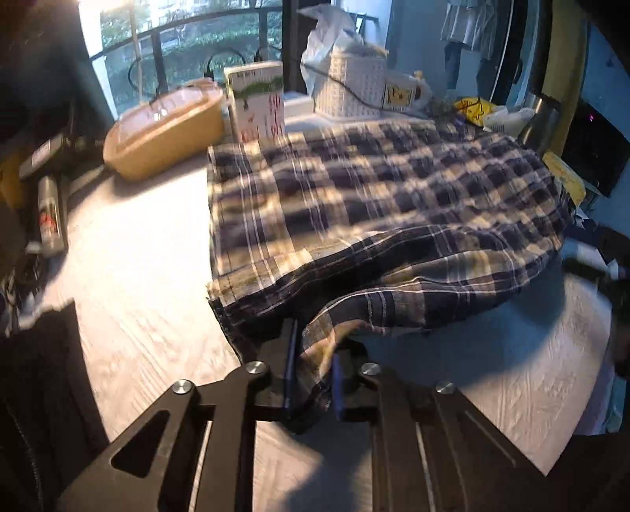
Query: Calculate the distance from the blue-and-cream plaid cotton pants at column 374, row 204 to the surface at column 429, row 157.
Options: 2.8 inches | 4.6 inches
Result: 4.6 inches
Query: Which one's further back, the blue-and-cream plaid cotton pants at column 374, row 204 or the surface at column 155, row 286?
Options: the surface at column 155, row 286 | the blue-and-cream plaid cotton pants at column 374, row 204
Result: the blue-and-cream plaid cotton pants at column 374, row 204
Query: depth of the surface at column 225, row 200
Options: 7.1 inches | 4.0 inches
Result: 7.1 inches
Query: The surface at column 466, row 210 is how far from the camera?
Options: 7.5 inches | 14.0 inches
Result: 7.5 inches
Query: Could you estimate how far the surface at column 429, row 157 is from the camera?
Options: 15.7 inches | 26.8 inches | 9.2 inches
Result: 9.2 inches
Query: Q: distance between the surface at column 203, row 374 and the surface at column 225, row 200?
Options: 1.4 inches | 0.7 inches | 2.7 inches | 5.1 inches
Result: 5.1 inches
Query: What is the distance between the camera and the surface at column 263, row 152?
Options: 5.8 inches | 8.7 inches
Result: 8.7 inches
